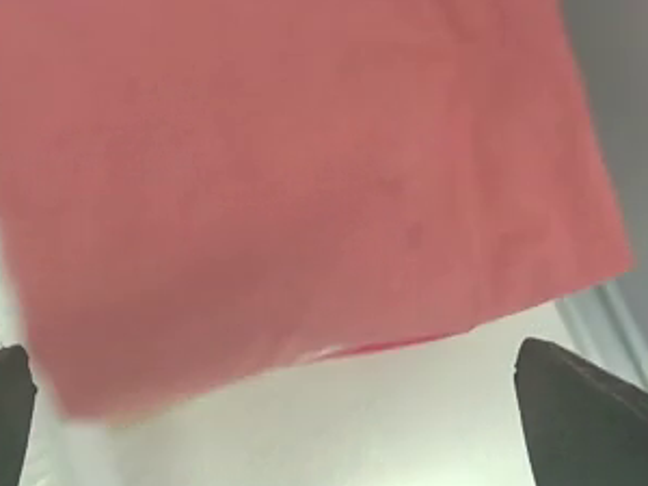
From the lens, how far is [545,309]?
515 millimetres

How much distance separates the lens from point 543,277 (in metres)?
0.388

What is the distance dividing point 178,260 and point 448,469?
20.7cm

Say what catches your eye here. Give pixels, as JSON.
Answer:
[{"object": "salmon-red shirt", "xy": [275, 93]}]

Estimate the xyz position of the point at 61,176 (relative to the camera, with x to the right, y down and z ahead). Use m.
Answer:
(-0.119, -0.031, 0.377)

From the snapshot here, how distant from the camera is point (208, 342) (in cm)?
38.6

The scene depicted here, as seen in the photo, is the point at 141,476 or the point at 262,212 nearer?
the point at 262,212

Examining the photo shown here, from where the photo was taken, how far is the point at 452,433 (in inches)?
19.17

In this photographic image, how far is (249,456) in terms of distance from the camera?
1.551ft

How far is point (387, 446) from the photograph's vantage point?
482 mm

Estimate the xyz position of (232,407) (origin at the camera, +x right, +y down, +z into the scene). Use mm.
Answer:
(-53, 94, 480)

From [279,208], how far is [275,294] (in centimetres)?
4.0

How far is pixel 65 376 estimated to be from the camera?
37.3cm

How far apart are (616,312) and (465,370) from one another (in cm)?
9.1

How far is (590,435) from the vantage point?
0.384 ft

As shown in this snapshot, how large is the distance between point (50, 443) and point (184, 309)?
0.128m

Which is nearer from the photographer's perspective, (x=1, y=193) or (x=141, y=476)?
(x=1, y=193)
